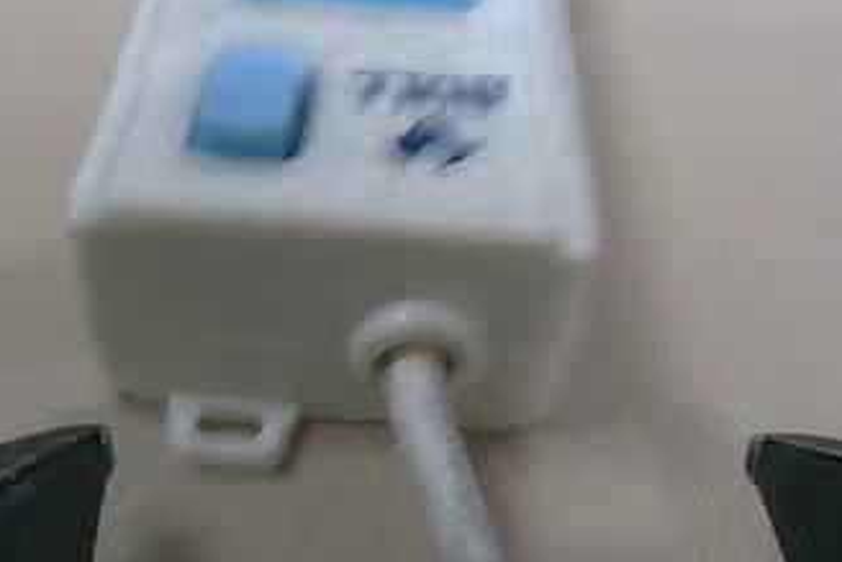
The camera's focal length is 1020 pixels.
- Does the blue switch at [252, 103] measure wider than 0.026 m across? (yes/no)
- No.
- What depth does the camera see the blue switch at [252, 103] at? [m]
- 0.11 m.
